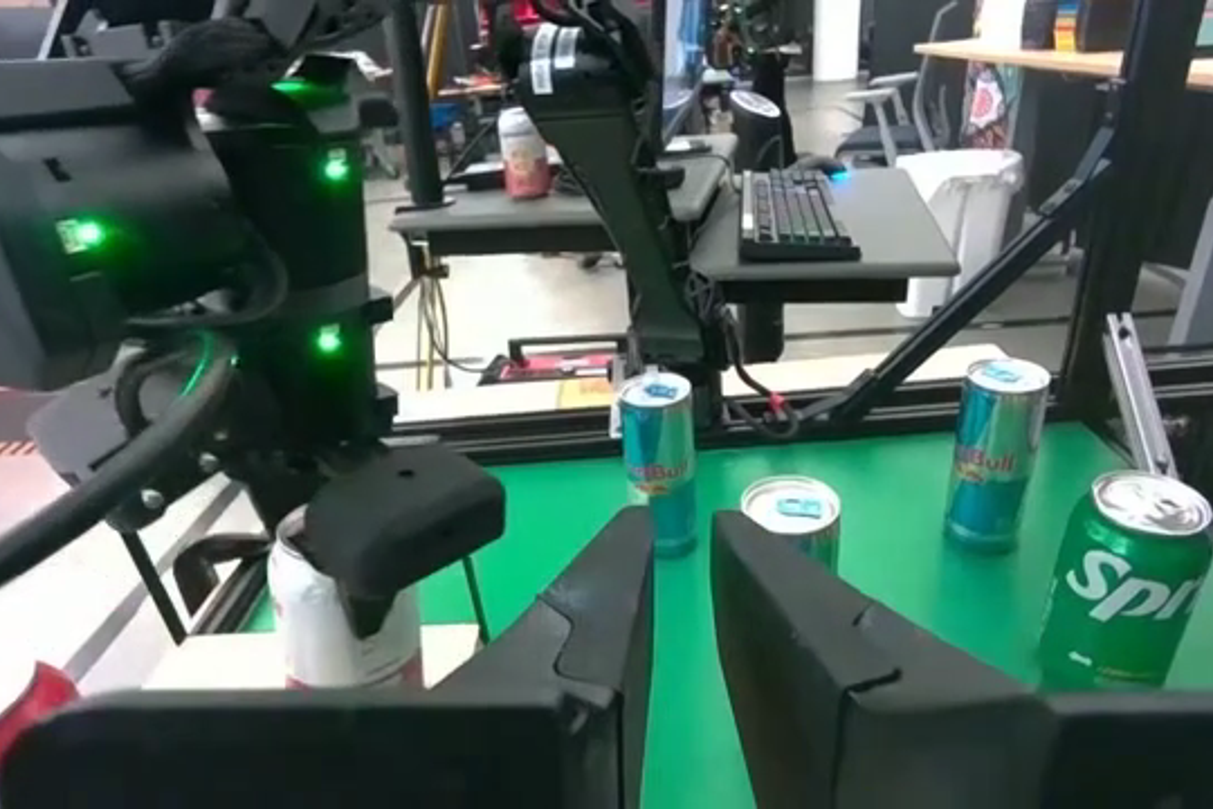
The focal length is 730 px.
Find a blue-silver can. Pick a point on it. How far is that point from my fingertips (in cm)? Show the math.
Where the fingertips would meet: pixel (683, 538), depth ≈ 11.0 cm
Blue-silver can: pixel (1005, 383), depth ≈ 48.1 cm
Forward = object depth - fingertip depth = 48.1 - 11.0 = 37.1 cm
Right of the fingertips ≈ 24.9 cm
Down from the fingertips ≈ -3.8 cm
Straight-line distance = √(forward² + right² + down²) = √(37.1² + 24.9² + (-3.8)²) = 44.8 cm
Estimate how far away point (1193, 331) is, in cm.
219.4
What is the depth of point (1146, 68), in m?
0.54
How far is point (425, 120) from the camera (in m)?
1.06
